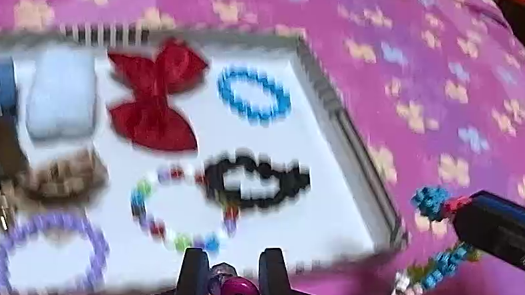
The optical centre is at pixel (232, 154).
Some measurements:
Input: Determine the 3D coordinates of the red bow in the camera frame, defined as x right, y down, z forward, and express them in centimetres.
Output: [-6.4, -2.5, 29.2]
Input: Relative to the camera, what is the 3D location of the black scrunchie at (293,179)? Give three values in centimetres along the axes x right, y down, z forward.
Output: [4.1, 1.6, 29.1]
